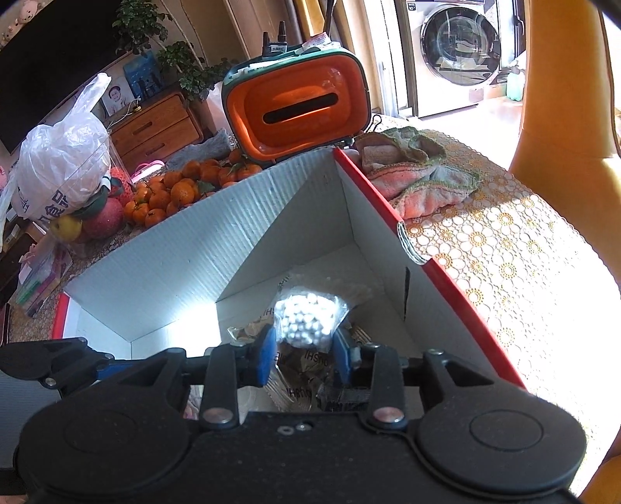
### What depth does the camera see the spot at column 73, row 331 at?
19 cm.

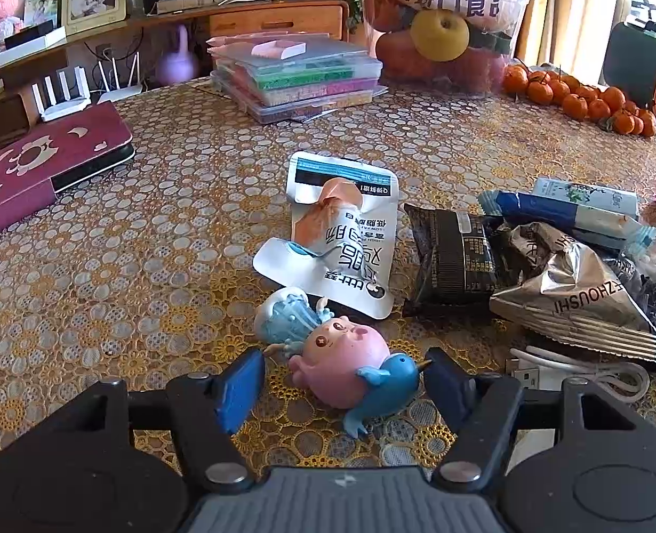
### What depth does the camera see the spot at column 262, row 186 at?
28 cm.

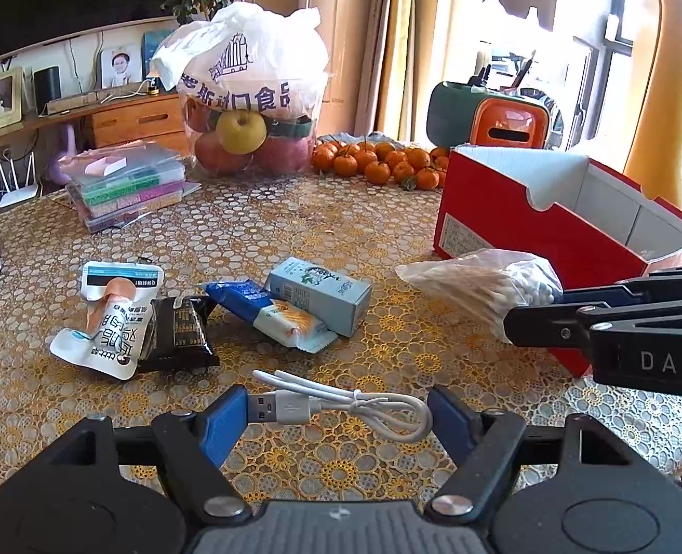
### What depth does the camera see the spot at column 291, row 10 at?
147 cm.

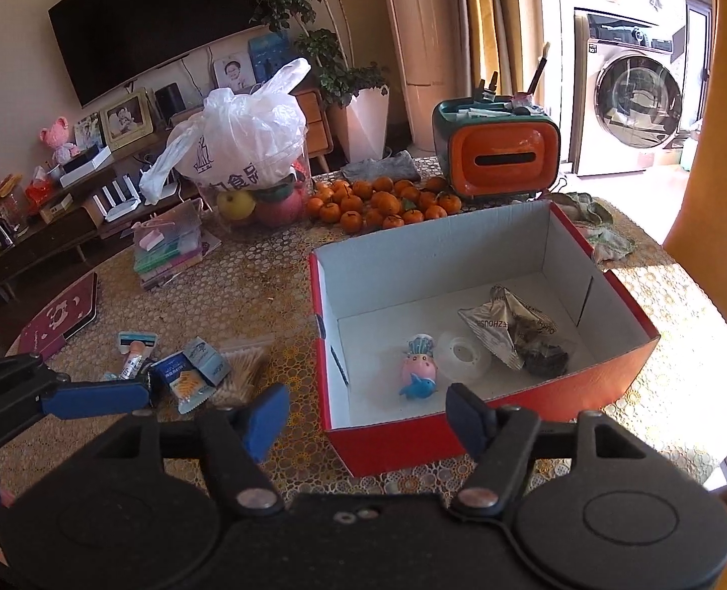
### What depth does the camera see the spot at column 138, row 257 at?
59 cm.

